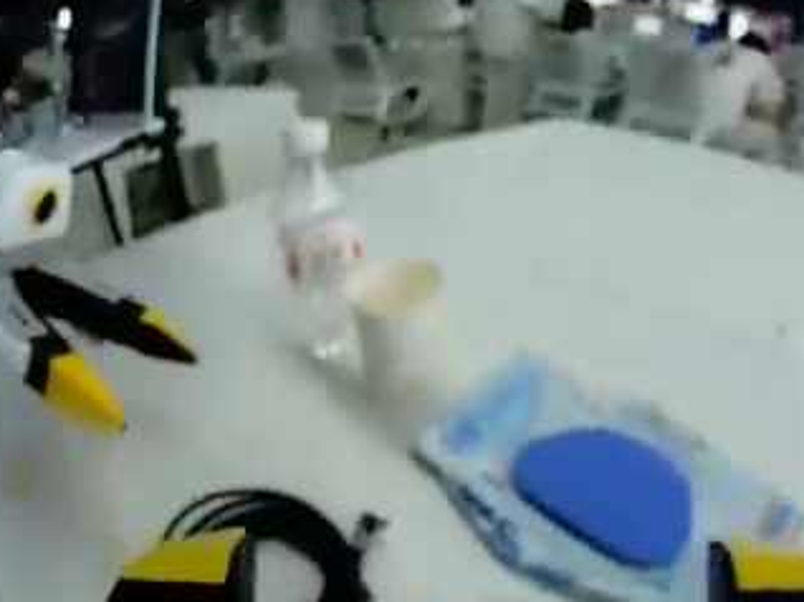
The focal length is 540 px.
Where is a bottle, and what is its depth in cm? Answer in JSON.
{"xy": [322, 246], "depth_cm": 35.4}
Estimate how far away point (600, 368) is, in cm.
38.7
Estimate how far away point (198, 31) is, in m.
4.15
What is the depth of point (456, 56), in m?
3.96
